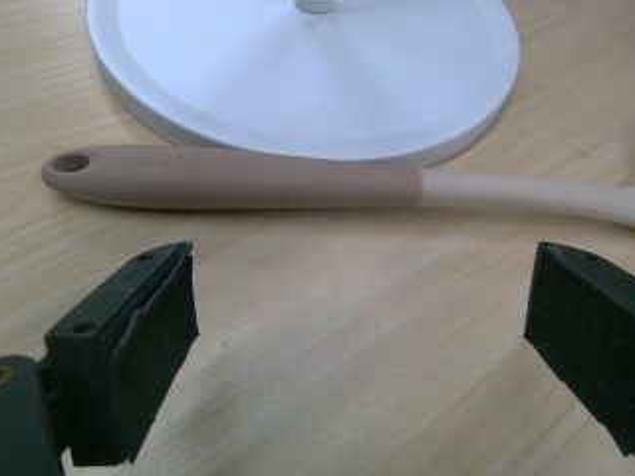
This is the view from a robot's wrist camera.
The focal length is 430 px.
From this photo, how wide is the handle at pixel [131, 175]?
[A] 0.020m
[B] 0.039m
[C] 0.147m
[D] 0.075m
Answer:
A
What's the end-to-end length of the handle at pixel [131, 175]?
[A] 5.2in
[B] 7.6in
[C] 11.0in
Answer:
A
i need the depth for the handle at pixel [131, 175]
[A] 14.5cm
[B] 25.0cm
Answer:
A
